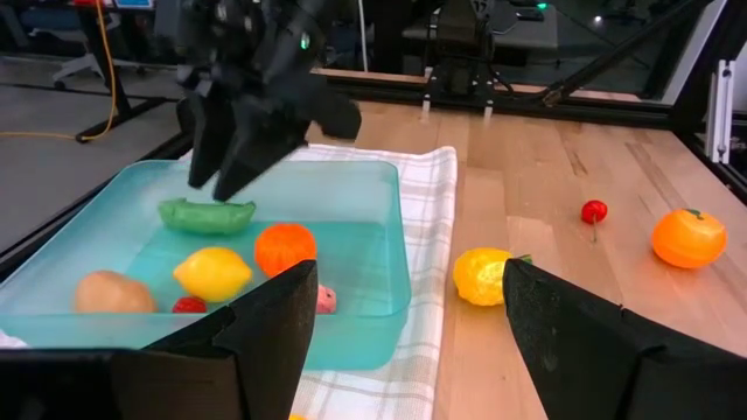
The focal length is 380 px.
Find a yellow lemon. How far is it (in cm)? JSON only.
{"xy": [214, 273], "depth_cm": 28.3}
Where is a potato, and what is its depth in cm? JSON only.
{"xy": [107, 292], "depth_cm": 26.1}
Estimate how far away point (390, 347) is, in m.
0.24
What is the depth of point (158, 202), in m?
0.37
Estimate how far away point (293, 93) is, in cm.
24.2
